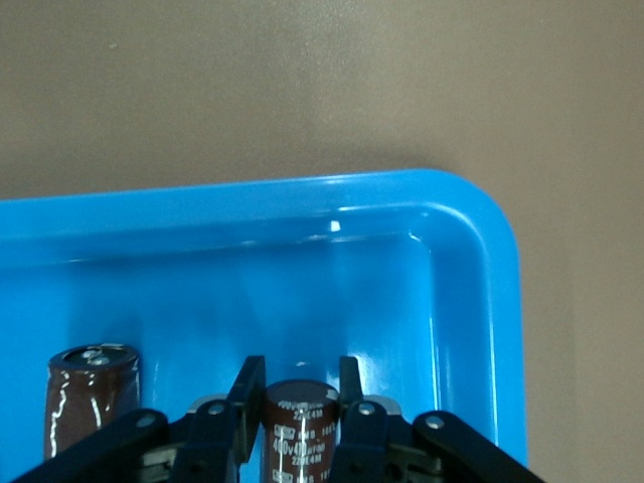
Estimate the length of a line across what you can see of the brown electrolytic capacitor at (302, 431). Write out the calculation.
True size ≈ 2.4 cm
Edges: (264, 430), (335, 432)
Size in pixels = √((335 − 264)² + (432 − 430)²) = 71 px
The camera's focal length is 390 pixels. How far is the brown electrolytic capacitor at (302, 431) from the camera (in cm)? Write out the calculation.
Depth = focal length × true size ÷ size in pixels = 390 × 2.4 ÷ 71 = 13.2 cm
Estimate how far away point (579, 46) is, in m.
0.172
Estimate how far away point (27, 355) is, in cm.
16.2
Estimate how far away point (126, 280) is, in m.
0.162
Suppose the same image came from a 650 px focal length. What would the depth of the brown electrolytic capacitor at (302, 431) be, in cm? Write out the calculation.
Depth = focal length × true size ÷ size in pixels = 650 × 2.4 ÷ 71 = 22.0 cm
